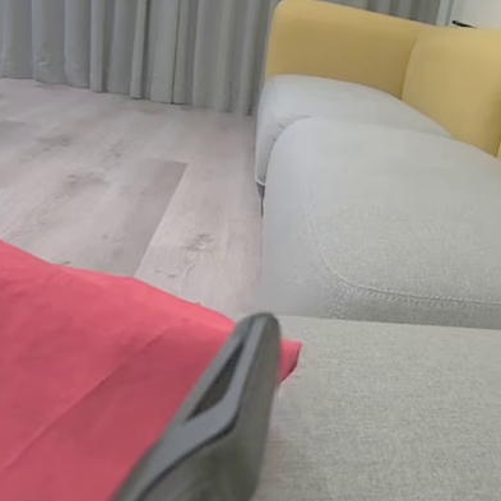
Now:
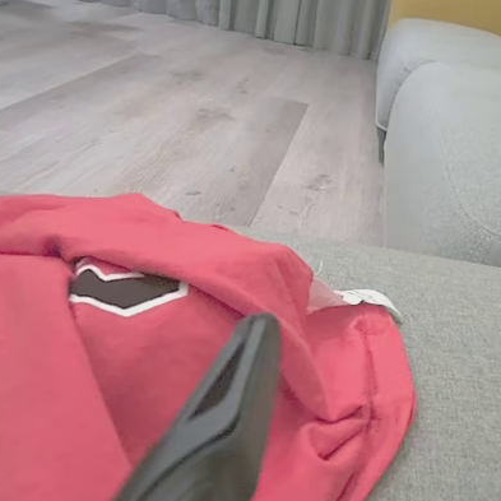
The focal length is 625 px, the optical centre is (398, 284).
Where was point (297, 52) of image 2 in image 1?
[175, 111]
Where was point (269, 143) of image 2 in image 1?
[145, 206]
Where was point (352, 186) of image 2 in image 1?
[234, 244]
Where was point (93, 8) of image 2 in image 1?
out of view
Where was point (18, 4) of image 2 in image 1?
out of view
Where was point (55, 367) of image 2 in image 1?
out of view
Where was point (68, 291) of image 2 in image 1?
out of view
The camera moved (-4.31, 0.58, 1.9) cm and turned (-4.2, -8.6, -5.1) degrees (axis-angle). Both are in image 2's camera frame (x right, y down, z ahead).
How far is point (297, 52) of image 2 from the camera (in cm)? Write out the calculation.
Same point in image 1: (175, 111)
Lens distortion: small
Without the rotation = (175, 111) rotated by (4.2, 8.6, 5.1) degrees = (290, 54)
Parallax in x = 290 - 297 = -7 px, too small to triangulate
Estimated depth ≈ 313.7 cm
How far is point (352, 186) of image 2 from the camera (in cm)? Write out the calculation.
Same point in image 1: (234, 244)
Lens distortion: small
Without the rotation = (234, 244) rotated by (4.2, 8.6, 5.1) degrees = (336, 189)
Parallax in x = 336 - 352 = -16 px
Pixels from centre = 336 - 398 = -62 px
Depth = (focal length · move right - pixels from centre · move ahead) / parallax = (625 · (-4.31) - (-62) · 1.9) / (-16) = (-2693.75 - (-117.8)) / (-16) = -2575.95 / (-16) = 161.0 cm
